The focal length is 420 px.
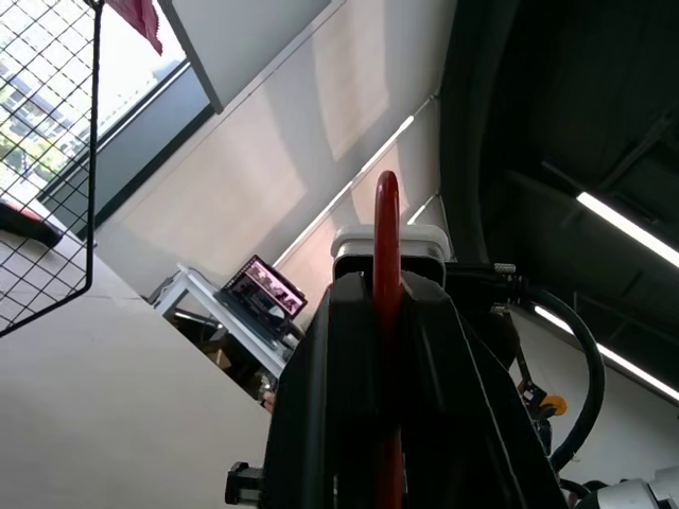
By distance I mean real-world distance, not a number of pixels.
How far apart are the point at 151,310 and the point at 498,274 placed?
0.574 meters

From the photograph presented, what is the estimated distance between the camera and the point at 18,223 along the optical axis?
47.4 centimetres

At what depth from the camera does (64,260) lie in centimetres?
51.7

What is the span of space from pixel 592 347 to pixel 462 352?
0.144 metres

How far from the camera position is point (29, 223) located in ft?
1.598

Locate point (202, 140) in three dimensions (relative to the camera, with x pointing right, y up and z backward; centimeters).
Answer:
(-50.2, 40.6, -150.3)

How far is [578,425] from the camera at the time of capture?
0.185 metres

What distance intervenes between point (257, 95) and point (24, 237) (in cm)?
120.2

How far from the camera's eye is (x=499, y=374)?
0.066 metres

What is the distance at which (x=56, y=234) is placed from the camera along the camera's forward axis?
1.748ft

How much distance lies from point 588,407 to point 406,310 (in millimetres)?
155

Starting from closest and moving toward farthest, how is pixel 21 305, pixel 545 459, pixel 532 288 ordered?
pixel 545 459
pixel 532 288
pixel 21 305

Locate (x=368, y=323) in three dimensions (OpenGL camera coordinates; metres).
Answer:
(0.004, -0.012, -0.069)

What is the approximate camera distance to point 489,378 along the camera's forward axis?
0.065m

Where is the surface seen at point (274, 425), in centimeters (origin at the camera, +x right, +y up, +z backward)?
(-1.0, -2.6, -6.3)

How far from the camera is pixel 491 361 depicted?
0.068 m

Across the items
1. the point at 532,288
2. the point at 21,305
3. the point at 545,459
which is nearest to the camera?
the point at 545,459

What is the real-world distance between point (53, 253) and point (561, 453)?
0.562 metres

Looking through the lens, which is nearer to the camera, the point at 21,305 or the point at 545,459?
the point at 545,459

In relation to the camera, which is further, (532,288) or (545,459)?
(532,288)

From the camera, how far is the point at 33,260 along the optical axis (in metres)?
0.441

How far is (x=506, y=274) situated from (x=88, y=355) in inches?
14.13
